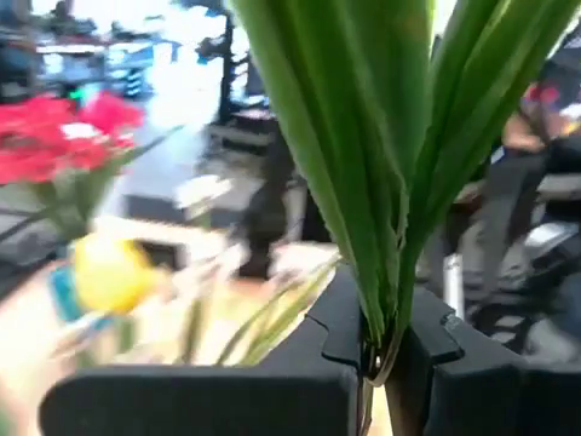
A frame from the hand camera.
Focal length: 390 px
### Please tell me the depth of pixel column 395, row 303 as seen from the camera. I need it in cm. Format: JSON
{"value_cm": 7.5}

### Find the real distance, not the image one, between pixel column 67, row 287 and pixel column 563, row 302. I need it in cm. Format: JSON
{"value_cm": 90.9}

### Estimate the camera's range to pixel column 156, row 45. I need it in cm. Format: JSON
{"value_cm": 485.2}

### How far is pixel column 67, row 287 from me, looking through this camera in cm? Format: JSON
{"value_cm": 55.5}

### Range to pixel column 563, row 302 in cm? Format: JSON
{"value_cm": 77.3}

